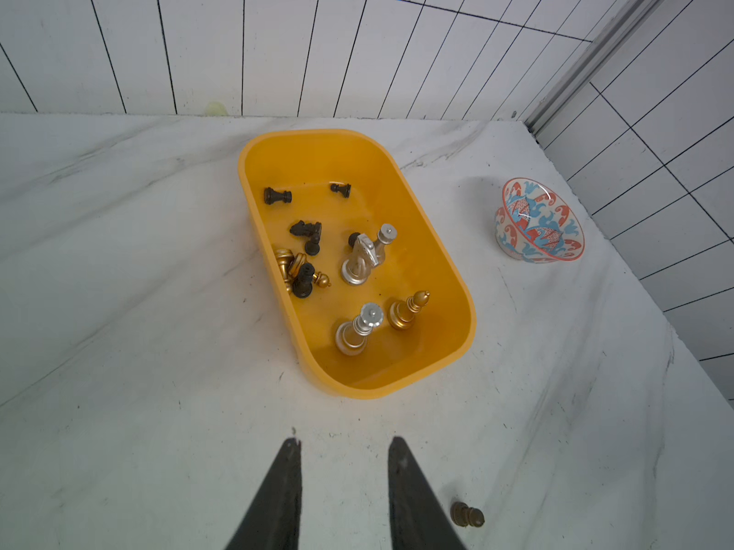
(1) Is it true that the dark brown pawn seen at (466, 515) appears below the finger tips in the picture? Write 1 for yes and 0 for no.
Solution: 1.
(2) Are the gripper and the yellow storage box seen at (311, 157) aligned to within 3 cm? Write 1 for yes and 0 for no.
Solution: 0
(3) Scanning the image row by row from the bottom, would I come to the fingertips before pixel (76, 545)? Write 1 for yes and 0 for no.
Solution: 0.
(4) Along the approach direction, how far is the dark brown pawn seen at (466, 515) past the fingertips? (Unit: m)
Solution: Around 0.07 m.
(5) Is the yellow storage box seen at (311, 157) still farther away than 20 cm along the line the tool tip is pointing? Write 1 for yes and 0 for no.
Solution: 1
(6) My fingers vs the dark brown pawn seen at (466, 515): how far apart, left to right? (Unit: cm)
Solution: 10 cm to the right.
